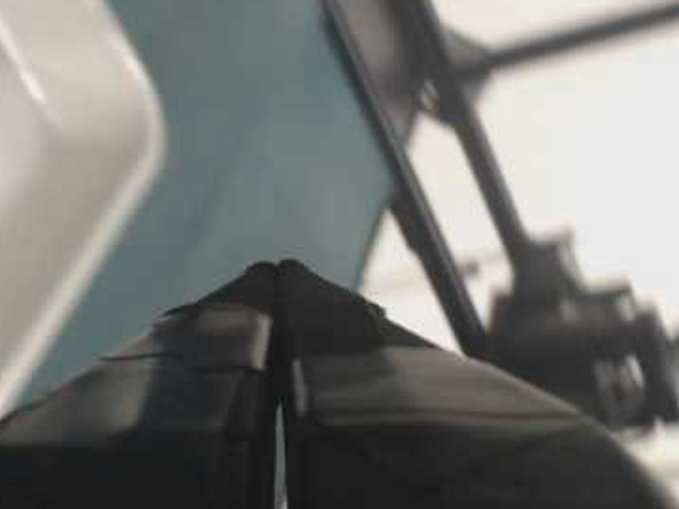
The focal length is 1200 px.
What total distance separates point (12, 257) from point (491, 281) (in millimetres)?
661

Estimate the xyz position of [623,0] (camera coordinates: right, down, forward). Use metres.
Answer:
(0.333, -0.298, 1.420)

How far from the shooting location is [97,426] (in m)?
0.096

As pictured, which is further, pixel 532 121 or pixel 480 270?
pixel 532 121

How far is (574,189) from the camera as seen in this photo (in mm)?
1518

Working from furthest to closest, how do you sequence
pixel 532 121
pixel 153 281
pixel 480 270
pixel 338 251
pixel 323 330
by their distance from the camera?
pixel 532 121 > pixel 480 270 > pixel 338 251 > pixel 153 281 > pixel 323 330

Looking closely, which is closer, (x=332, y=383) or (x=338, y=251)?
(x=332, y=383)

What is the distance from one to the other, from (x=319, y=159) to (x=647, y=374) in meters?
0.305

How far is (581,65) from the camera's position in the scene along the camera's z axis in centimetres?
142.4

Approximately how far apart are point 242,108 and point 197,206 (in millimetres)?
87

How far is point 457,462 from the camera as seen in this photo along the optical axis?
94mm

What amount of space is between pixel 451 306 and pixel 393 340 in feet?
2.718

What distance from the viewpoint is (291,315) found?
5.42 inches

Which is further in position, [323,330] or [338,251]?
[338,251]

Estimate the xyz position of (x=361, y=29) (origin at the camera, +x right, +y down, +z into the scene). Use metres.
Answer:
(0.016, -0.166, 0.881)

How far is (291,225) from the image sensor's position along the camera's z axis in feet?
2.368

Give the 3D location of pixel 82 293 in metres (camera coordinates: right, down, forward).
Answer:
(-0.114, 0.017, 0.528)

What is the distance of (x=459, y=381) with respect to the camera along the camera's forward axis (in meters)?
0.112

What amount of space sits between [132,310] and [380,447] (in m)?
0.473

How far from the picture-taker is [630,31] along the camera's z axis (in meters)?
0.955

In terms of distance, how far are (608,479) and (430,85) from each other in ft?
3.060

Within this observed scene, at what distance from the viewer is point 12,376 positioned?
0.399 metres

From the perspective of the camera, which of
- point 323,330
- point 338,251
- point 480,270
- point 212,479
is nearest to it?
point 212,479
